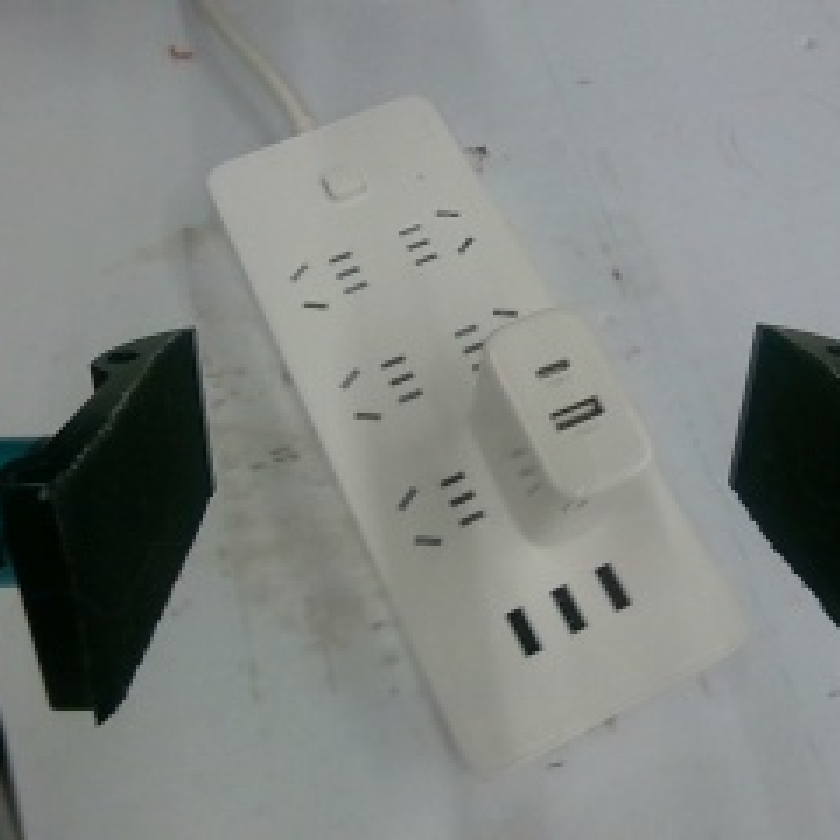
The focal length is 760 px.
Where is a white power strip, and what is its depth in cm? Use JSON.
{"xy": [565, 603], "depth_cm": 20.9}
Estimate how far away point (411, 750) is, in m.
0.22
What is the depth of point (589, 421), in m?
0.18
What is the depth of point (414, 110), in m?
0.27
